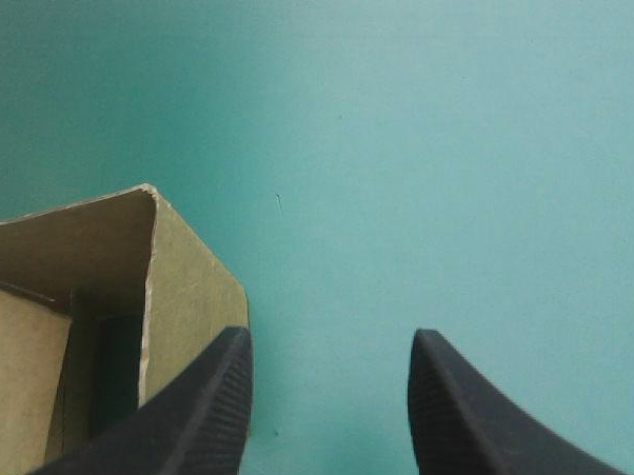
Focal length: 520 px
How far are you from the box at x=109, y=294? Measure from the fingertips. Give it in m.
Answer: 0.262 metres.
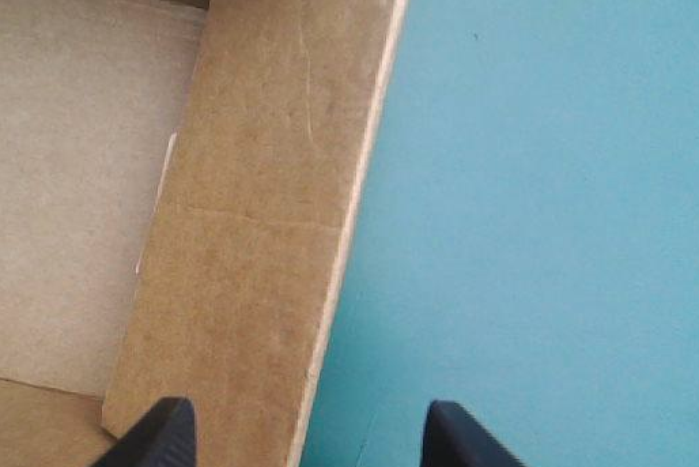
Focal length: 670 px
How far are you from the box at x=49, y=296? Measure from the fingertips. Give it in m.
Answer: 0.196 metres.
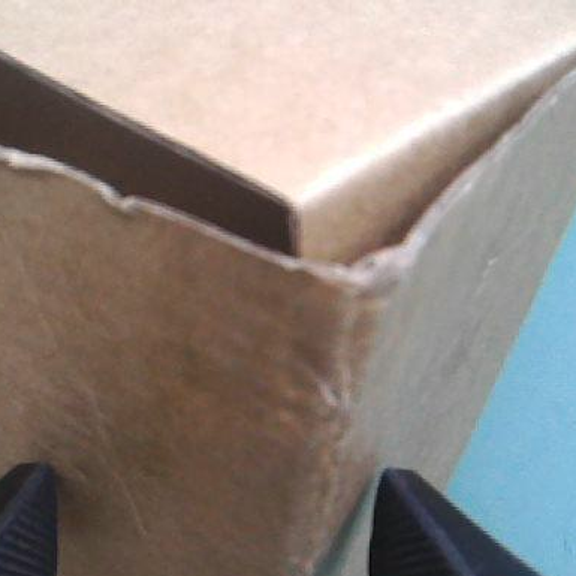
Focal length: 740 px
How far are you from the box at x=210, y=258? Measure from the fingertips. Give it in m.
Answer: 0.057 metres.
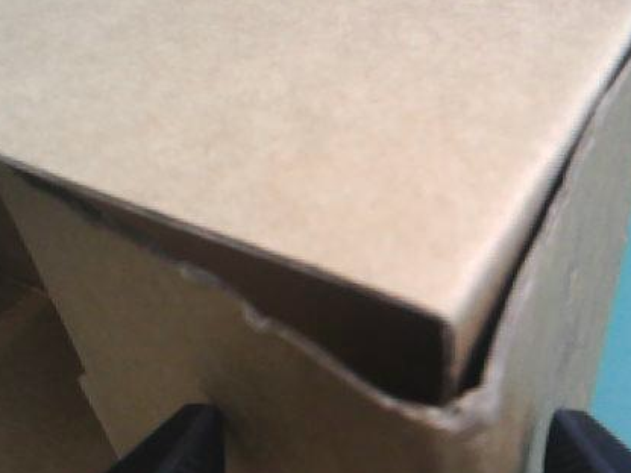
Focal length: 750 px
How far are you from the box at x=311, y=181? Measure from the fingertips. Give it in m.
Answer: 0.051 metres.
